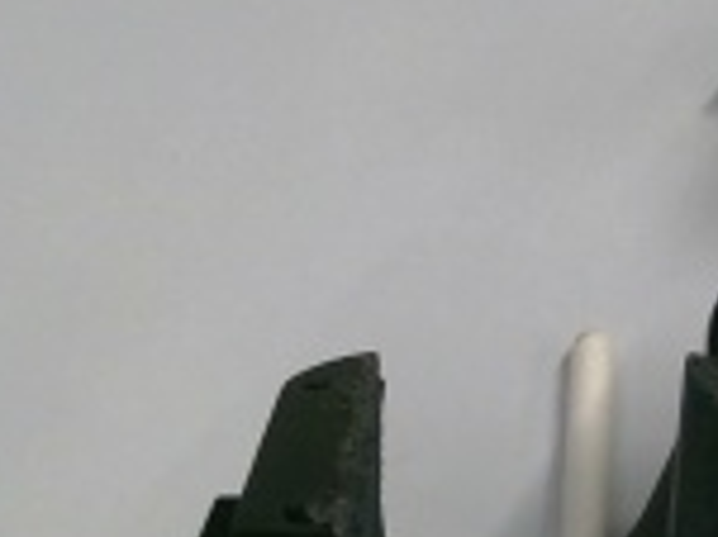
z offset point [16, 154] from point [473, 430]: 7.7 cm
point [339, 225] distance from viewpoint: 34.9 cm
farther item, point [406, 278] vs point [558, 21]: Point [558, 21]
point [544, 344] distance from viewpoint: 31.5 cm
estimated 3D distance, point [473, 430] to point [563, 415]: 2.6 cm
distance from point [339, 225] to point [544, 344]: 8.1 cm
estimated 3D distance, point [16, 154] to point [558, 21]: 22.2 cm
